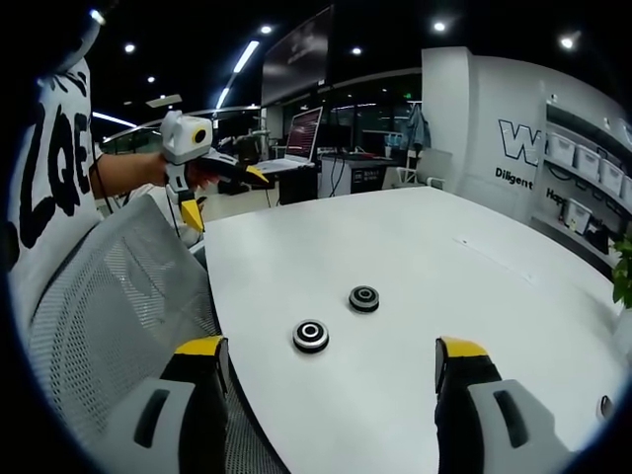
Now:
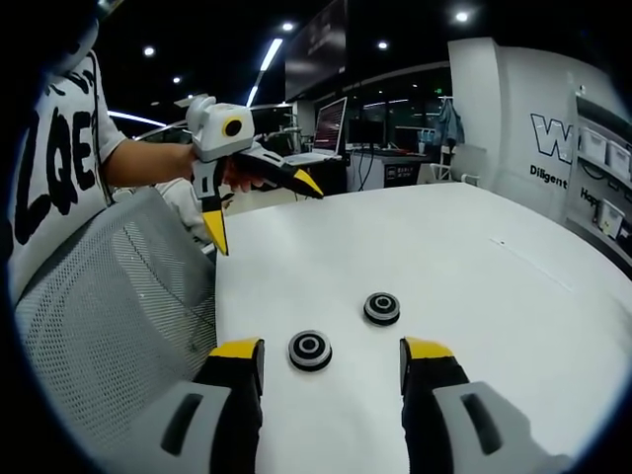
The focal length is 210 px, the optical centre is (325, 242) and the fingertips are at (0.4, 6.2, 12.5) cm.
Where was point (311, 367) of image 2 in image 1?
[312, 349]
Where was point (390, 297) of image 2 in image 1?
[371, 289]
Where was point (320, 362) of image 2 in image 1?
[320, 345]
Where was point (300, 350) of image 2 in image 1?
[303, 335]
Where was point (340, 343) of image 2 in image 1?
[332, 329]
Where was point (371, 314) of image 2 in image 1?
[356, 303]
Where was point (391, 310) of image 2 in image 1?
[372, 300]
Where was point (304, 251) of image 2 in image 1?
[284, 252]
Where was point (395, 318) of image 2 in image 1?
[375, 306]
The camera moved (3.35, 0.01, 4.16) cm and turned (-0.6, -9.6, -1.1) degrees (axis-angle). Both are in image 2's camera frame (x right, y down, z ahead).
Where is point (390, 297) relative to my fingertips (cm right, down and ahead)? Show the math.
Same point in image 1: (371, 289)
Lens distortion: too large to triangulate
Estimated depth ≈ 23.8 cm
Right of the camera ≈ 7.8 cm
Down from the camera ≈ 6.6 cm
From the fingertips = (right, down, depth) − fingertips = (7.8, 6.6, 23.8) − (0.4, 6.2, 12.5) = (7.4, 0.4, 11.3) cm
Between the fingers? no
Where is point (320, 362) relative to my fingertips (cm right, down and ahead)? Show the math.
Same point in image 1: (320, 345)
Lens distortion: large, but it has little effect on this depth
Corrected for the turn = (320, 345) rotated by (0.6, 9.6, 1.1) degrees = (353, 343)
Parallax in x = 353 − 320 = 33 px
Pixels from centre = 353 − 325 = 28 px
Depth = (focal length × move right − pixels from centre × move ahead) / parallax = (210 × 3.35 − 28 × 4.16) / 33 = (703.5 − 116.48) / 33 = 587.02 / 33 = 17.8 cm
Right of the camera ≈ -0.5 cm
Down from the camera ≈ 11.6 cm
From the fingertips = (right, down, depth) − fingertips = (-0.5, 11.6, 17.8) − (0.4, 6.2, 12.5) = (-0.9, 5.4, 5.3) cm
Between the fingers? no
